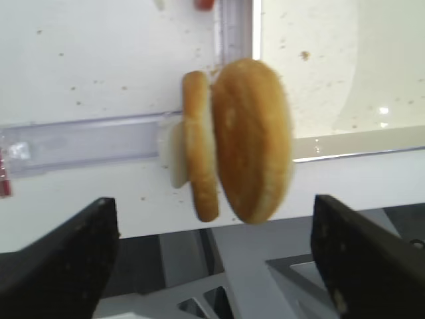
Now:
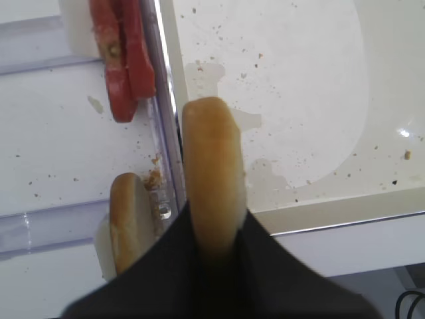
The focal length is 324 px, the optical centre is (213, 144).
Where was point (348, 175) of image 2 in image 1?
[412, 103]
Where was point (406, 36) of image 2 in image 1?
out of view
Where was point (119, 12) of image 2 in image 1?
out of view
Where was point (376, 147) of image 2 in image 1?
out of view
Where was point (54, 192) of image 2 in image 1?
[99, 100]
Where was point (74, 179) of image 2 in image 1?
[123, 88]
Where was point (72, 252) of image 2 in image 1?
[114, 170]
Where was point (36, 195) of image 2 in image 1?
[78, 103]
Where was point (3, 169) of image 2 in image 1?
[42, 68]
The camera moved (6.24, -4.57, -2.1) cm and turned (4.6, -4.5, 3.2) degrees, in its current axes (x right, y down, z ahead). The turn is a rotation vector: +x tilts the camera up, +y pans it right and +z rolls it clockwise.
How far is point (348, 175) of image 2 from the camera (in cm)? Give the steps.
Match in image 1: (412, 103)
Lens distortion: small
Without the rotation = (412, 103) rotated by (-4.6, 4.5, -3.2) degrees = (445, 116)
Parallax in x = 445 - 348 = 97 px
Pixels from centre = 445 - 213 = 232 px
Depth = (focal length * move right - pixels from centre * move ahead) / parallax = (324 * 6.24 - 232 * (-2.1)) / 97 = (2021.76 - (-487.2)) / 97 = 2508.96 / 97 = 25.9 cm
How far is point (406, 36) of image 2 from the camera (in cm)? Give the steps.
Match in image 1: out of view, so can't triangulate
Depth ≈ 24.1 cm
